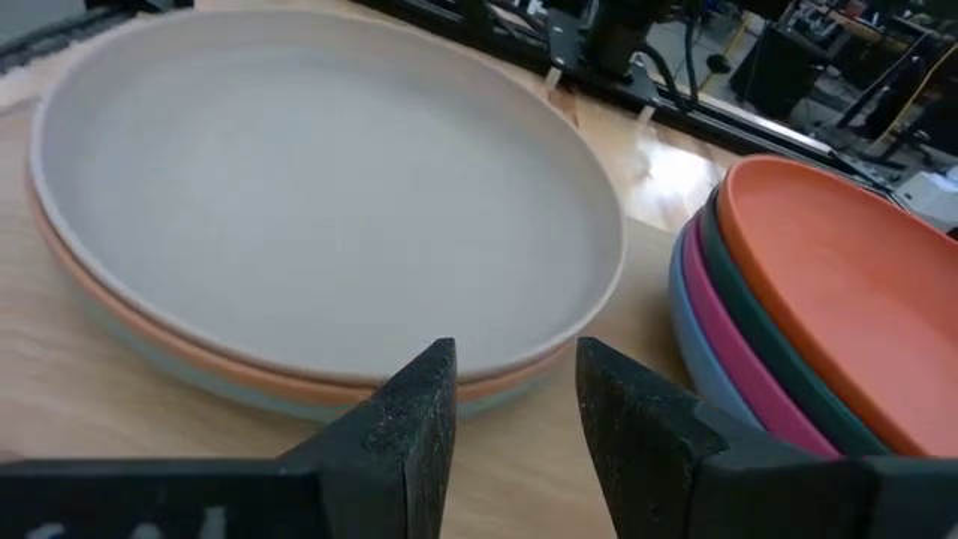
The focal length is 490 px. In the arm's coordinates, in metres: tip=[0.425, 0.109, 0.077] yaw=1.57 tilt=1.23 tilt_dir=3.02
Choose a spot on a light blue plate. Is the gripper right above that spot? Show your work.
Light blue plate: at (707, 372)
Where the gripper would land: (488, 408)
Gap right in the image ≈ 0.073 m
Gap up in the image ≈ 0.026 m
Image right, in the arm's axes = (cos(yaw), sin(yaw)) = (cos(1.57), sin(1.57)) = (0.001, 1.000)
Image up, in the arm's axes = (-sin(yaw), cos(yaw)) = (-1.000, 0.001)
Move = gap right × image right + gap up × image up = 0.073 × (0.001, 1.000) + 0.026 × (-1.000, 0.001) = (-0.026, 0.073) m
Target = tip + move = (0.425, 0.109) + (-0.026, 0.073) = (0.399, 0.182) m
Length of the move = √((-0.026)² + 0.073²) = 0.077 m
Lined up (within 0.02 m)? 0.077 ≥ 0.02, so no
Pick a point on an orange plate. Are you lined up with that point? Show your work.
Orange plate: at (849, 268)
Where the gripper would land: (488, 408)
Gap right in the image ≈ 0.173 m
Gap up in the image ≈ 0.098 m
Image right, in the arm's axes = (cos(yaw), sin(yaw)) = (cos(1.57), sin(1.57)) = (0.001, 1.000)
Image up, in the arm's axes = (-sin(yaw), cos(yaw)) = (-1.000, 0.001)
Move = gap right × image right + gap up × image up = 0.173 × (0.001, 1.000) + 0.098 × (-1.000, 0.001) = (-0.098, 0.173) m
Target = tip + move = (0.425, 0.109) + (-0.098, 0.173) = (0.327, 0.282) m
Length of the move = √((-0.098)² + 0.173²) = 0.199 m
Lined up (within 0.02 m)? 0.199 ≥ 0.02, so no
